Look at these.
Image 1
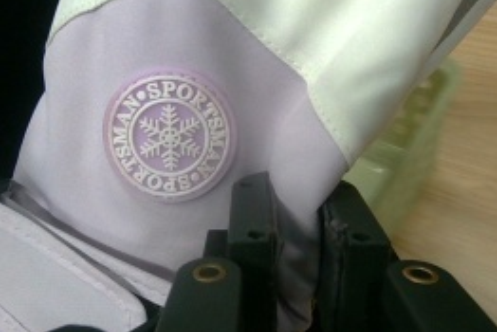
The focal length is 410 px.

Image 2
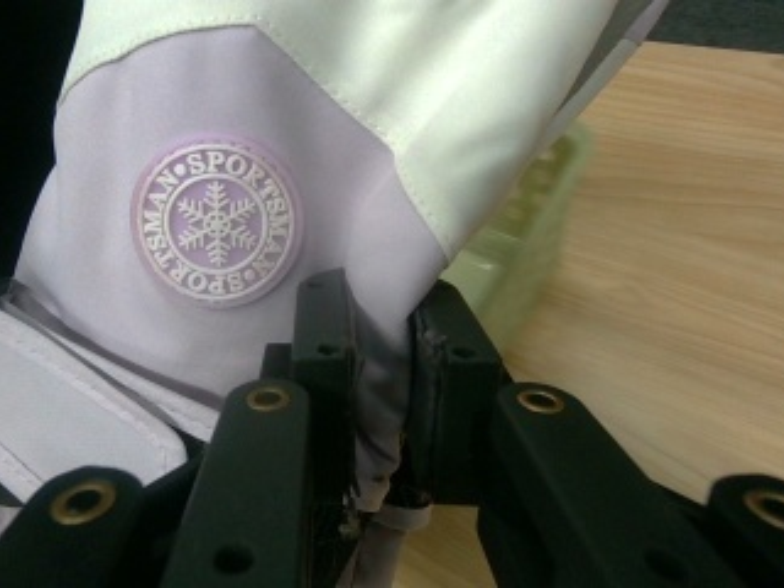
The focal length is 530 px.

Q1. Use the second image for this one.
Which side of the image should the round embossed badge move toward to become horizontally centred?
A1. Right.

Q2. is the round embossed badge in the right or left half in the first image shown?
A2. Left.

